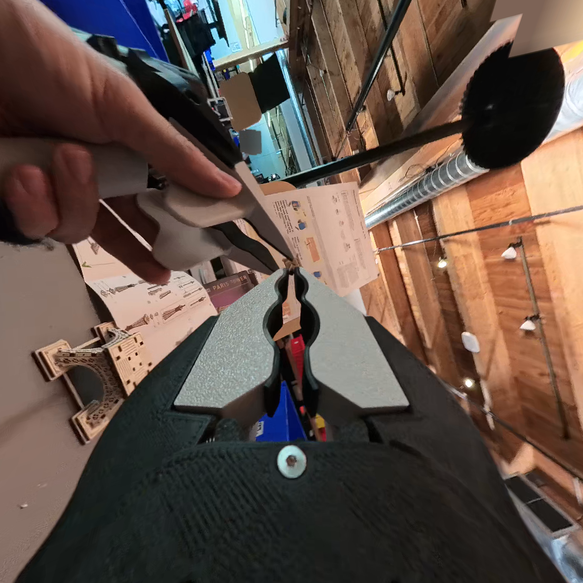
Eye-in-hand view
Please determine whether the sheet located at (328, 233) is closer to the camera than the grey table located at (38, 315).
No
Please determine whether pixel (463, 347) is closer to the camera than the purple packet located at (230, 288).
No
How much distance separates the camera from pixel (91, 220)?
11.8 centimetres
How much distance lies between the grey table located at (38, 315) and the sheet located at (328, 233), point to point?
55.9 centimetres
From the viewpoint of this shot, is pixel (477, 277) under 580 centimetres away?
Yes
